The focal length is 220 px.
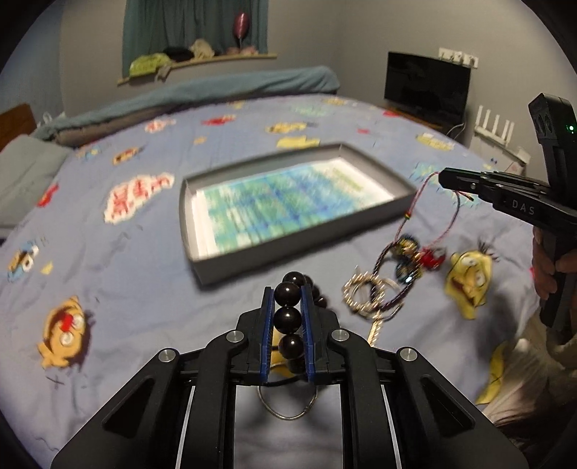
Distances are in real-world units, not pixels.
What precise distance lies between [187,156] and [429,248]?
0.505m

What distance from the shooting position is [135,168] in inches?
17.03

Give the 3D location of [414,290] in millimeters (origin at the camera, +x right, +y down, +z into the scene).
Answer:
(127, 56, 193)

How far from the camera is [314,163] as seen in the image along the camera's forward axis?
0.395 metres

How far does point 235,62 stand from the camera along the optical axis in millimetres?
1726

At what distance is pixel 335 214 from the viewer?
0.288 metres

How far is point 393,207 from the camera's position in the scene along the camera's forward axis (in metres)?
0.259

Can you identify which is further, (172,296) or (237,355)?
(172,296)

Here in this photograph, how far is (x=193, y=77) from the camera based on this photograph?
164.4 cm

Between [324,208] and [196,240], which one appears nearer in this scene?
[196,240]

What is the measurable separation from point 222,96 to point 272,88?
0.891 ft

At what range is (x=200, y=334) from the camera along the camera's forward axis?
167 millimetres

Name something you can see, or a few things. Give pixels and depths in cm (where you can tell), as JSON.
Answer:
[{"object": "tray", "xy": [229, 265], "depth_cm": 20.5}, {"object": "bedspread", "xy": [106, 288], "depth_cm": 19.5}, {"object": "black bead bracelet", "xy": [287, 318]}]

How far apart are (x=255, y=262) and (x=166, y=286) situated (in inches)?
4.04

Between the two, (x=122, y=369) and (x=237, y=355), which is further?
(x=122, y=369)

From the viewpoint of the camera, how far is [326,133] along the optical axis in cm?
54.8

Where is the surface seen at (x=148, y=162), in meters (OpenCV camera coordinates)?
(-0.348, -0.182, 0.458)

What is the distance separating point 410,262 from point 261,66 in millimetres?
2469
